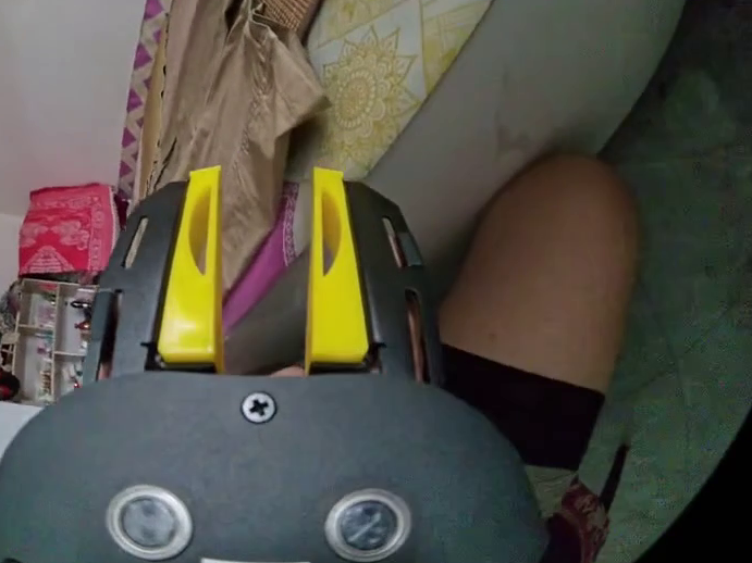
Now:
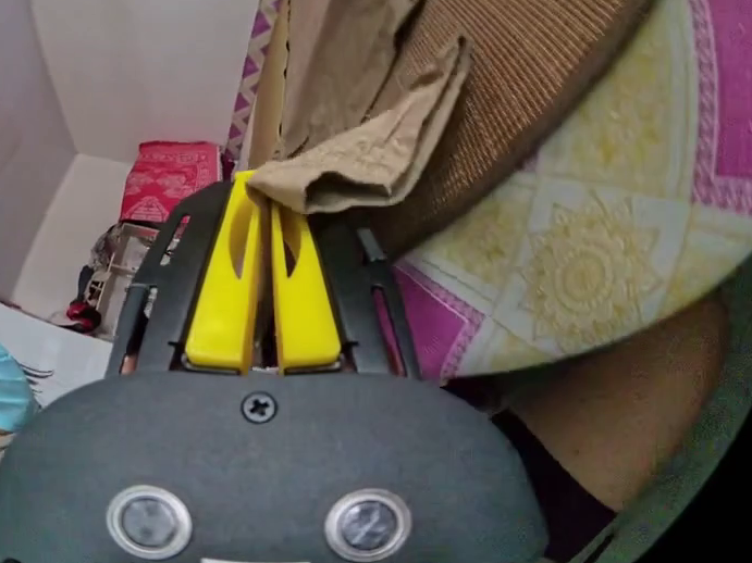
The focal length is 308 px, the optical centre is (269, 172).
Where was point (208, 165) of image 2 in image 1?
[102, 207]
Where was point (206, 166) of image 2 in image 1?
[100, 208]
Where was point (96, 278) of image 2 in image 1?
[5, 341]
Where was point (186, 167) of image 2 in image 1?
[80, 212]
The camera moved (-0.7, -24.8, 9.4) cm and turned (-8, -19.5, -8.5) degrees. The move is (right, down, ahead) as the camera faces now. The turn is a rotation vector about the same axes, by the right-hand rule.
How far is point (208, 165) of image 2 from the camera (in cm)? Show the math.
In image 1: (102, 207)
Lens distortion: too large to triangulate
Depth: about 400.2 cm
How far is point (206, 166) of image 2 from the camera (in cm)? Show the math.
In image 1: (100, 208)
Lens distortion: too large to triangulate
Depth: about 399.4 cm
